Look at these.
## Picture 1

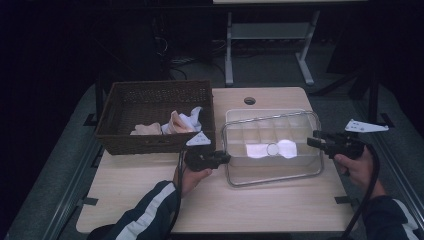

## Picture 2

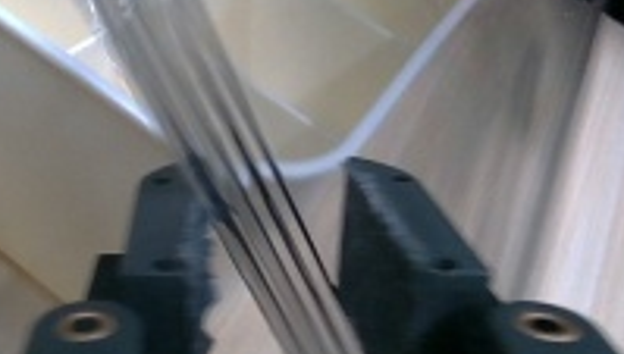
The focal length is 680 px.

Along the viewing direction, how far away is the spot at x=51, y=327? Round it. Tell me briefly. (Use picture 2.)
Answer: Approximately 7 cm.
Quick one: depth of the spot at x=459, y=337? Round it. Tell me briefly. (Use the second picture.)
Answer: 8 cm, roughly.
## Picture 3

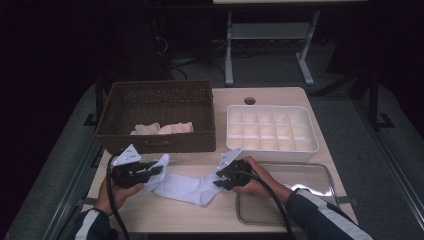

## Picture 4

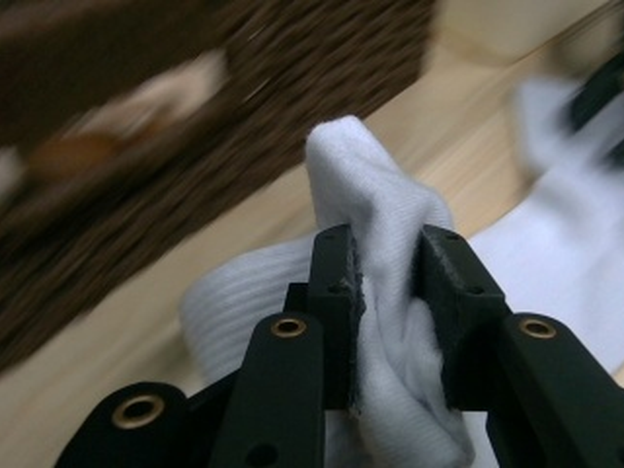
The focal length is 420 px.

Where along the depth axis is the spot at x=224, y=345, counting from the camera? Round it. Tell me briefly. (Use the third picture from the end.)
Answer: That's 18 cm.
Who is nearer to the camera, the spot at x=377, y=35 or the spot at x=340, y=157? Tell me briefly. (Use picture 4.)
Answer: Looks like the spot at x=340, y=157.
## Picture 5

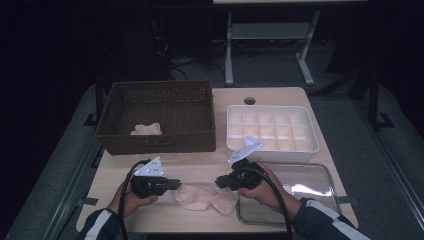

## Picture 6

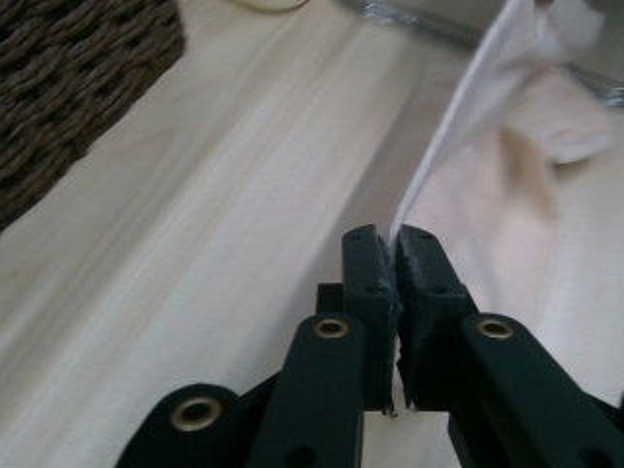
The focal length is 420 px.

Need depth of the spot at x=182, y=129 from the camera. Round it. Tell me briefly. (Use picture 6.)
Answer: I'd say 20 cm.
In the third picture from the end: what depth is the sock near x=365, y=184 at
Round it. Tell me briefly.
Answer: Its depth is about 11 cm.
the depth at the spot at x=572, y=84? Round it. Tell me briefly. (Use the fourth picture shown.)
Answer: About 27 cm from the camera.
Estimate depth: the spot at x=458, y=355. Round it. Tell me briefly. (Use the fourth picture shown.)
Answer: Depth: 8 cm.
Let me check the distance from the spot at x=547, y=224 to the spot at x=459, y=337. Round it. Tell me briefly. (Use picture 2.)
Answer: roughly 20 cm
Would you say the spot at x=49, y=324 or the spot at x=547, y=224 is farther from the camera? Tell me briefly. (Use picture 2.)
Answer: It would be the spot at x=547, y=224.
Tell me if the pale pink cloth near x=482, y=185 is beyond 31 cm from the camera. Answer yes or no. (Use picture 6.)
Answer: no
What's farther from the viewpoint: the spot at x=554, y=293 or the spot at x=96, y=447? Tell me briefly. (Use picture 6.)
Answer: The spot at x=554, y=293 is farther.
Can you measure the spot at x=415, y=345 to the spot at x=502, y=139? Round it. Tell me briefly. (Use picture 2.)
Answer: 22 cm or so.
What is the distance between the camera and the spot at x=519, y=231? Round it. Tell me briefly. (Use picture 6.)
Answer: 17 cm, roughly.
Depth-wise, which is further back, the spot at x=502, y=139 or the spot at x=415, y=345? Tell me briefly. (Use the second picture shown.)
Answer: I'd go with the spot at x=502, y=139.
